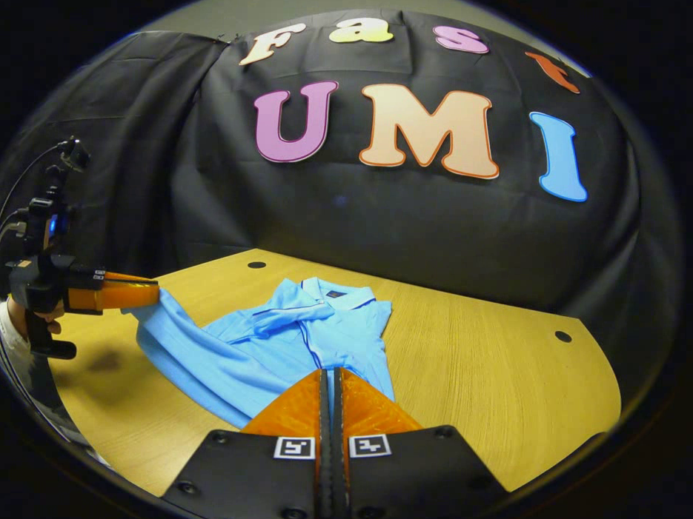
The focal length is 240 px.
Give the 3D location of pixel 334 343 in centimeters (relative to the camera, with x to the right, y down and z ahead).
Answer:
(-1.6, 14.1, 32.9)

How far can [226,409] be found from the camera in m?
0.187

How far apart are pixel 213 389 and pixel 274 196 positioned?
643mm

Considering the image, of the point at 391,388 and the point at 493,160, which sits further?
the point at 493,160

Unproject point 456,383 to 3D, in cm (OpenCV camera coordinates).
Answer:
(16.3, 20.0, 27.1)

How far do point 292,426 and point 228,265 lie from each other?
2.204 ft

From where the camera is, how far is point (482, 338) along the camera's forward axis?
1.262 ft

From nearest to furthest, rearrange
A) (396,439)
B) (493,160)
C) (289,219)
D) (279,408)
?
(396,439) → (279,408) → (493,160) → (289,219)

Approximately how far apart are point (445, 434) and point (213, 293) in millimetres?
537

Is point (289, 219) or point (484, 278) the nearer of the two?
point (484, 278)

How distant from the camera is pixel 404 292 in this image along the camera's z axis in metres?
0.567

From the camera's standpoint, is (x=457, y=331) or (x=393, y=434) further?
(x=457, y=331)

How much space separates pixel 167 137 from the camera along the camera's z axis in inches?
24.47

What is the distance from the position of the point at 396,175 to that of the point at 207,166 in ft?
2.270

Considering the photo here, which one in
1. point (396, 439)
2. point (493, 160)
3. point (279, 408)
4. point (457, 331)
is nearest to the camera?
point (396, 439)

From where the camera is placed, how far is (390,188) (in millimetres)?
585

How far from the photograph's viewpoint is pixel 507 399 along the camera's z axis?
22.5 cm

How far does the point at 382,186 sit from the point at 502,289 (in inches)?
18.08

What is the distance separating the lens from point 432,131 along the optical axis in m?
0.502

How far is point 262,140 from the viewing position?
0.638m

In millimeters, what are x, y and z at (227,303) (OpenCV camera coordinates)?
(-249, 103, 445)

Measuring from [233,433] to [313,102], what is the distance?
2.568ft

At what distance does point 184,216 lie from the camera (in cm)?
79.0
